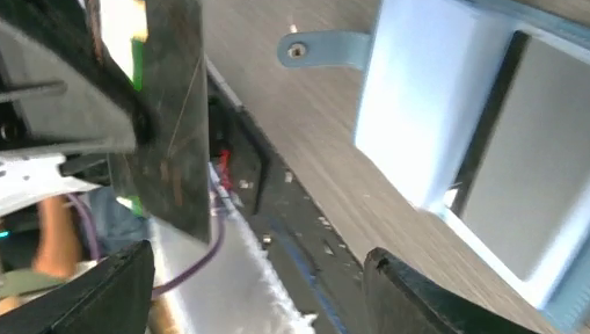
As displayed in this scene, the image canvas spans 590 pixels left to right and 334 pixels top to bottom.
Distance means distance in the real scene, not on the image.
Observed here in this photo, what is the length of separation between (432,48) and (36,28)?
156 mm

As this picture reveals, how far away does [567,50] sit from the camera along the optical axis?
0.173 meters

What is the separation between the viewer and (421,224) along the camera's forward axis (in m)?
0.265

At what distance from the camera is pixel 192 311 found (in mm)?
757

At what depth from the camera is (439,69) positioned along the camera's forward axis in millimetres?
220

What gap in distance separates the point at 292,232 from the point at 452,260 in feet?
0.585

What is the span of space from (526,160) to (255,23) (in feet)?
0.863

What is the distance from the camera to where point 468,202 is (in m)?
0.222

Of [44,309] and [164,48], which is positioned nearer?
[44,309]

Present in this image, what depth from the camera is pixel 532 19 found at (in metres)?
0.188

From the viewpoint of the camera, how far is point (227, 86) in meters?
0.481

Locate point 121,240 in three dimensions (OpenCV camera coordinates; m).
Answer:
(-0.356, 0.151, 0.999)

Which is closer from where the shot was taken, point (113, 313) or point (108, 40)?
point (113, 313)

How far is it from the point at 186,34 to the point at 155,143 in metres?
0.040

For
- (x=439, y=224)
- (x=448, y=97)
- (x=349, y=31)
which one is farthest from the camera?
(x=349, y=31)

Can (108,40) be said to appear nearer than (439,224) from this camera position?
Yes

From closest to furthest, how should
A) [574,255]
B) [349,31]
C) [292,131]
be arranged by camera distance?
[574,255]
[349,31]
[292,131]

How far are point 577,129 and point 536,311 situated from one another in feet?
0.265

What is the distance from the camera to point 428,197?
241mm

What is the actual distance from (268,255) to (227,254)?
0.121 metres

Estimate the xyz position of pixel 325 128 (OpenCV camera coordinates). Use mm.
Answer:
(19, -25, 335)

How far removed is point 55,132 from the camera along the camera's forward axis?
0.595 feet

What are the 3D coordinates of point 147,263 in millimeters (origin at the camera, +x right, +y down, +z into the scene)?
(-41, 27, 135)
